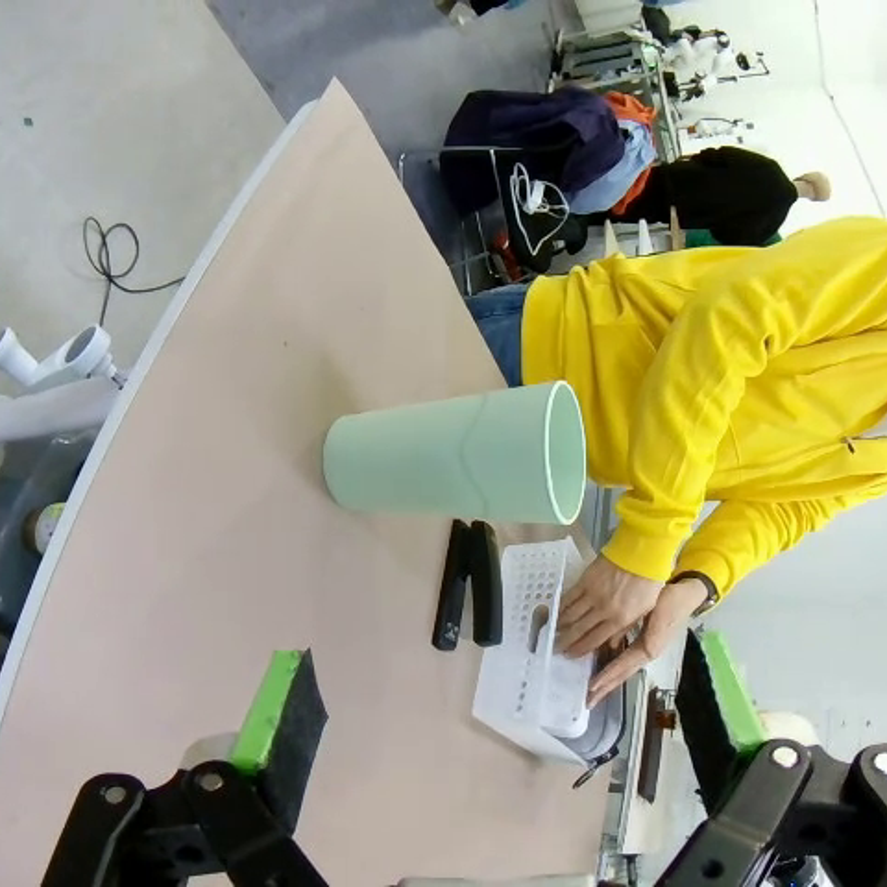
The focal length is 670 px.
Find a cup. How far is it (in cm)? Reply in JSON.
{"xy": [496, 457], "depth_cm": 37.9}
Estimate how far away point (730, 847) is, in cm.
7.6
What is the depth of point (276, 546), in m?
0.399
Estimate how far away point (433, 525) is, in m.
0.585
